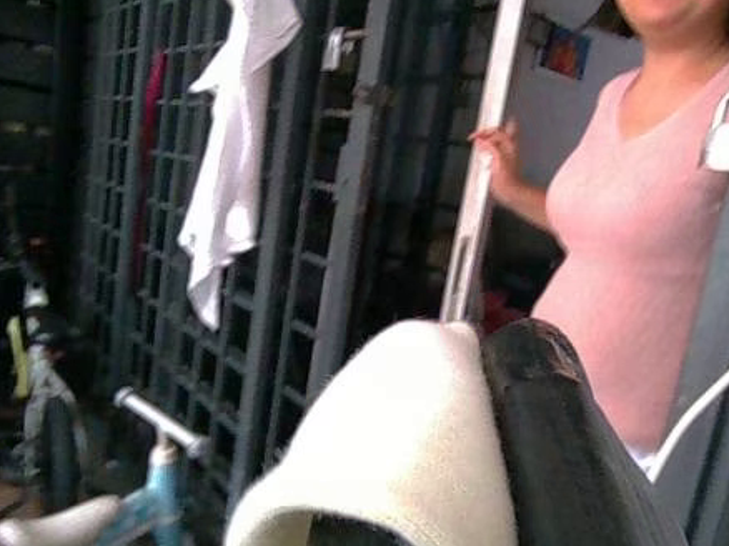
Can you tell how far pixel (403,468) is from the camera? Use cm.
about 6.0 cm
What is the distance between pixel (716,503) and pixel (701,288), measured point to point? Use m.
about 0.245 m
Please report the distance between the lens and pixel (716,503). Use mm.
about 707 mm
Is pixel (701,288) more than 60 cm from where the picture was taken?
yes
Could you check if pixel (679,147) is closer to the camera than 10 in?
no
